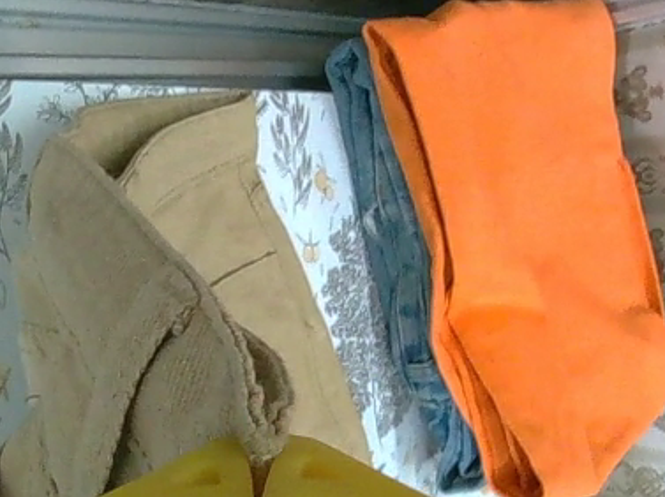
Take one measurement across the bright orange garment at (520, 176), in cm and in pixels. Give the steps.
Physical span ≈ 32.5 cm
Opposite edges: (482, 2), (589, 493)
Span in the image = √((589 - 482)² + (493 - 2)²) = 503 px
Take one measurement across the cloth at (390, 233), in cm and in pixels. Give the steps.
Physical span ≈ 31.7 cm
Opposite edges: (343, 45), (456, 491)
Span in the image = √((456 - 343)² + (491 - 45)²) = 460 px
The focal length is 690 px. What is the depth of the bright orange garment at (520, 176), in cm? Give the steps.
Distance = focal length · physical span / span in the image = 690 · 32.5 / 503 = 44.6 cm
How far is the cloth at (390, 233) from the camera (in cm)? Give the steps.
Distance = focal length · physical span / span in the image = 690 · 31.7 / 460 = 47.5 cm
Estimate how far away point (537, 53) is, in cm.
50.0
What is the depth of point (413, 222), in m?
0.440
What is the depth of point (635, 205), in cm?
56.6
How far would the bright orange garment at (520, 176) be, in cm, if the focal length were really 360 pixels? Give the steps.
Distance = focal length · physical span / span in the image = 360 · 32.5 / 503 = 23.3 cm
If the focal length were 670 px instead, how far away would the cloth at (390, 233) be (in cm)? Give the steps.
Distance = focal length · physical span / span in the image = 670 · 31.7 / 460 = 46.2 cm
